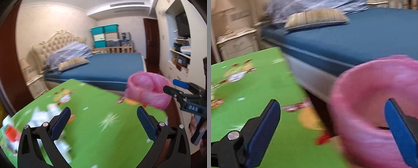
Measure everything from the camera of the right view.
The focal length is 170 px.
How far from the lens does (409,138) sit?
0.244 ft

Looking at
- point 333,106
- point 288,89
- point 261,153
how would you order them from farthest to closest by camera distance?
point 288,89 → point 333,106 → point 261,153

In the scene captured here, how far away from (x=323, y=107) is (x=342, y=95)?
3.784 feet

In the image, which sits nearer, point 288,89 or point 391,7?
point 288,89

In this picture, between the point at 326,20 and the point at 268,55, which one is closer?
the point at 268,55

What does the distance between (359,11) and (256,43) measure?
4.415 ft

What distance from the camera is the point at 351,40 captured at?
3.158 ft

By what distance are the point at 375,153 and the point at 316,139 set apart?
0.276 feet

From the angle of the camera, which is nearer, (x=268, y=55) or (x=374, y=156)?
(x=374, y=156)

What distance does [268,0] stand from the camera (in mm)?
1876

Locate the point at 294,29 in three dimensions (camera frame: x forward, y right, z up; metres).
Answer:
(1.372, -0.179, 0.466)

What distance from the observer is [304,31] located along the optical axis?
1.332 m

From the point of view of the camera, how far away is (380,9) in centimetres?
196.2

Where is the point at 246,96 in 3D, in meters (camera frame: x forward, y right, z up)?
(0.354, -0.153, -0.032)

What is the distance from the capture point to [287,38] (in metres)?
1.346

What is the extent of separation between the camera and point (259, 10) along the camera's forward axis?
74.29 inches

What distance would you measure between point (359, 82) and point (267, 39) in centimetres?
166.9

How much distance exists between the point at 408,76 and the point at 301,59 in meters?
0.987

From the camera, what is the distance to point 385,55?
0.712m

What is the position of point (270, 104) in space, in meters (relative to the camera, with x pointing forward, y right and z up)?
(0.111, -0.030, -0.015)

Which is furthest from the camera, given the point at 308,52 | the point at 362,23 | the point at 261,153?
the point at 362,23

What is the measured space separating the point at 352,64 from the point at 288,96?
0.553 metres

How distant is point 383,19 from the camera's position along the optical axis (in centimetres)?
136.5
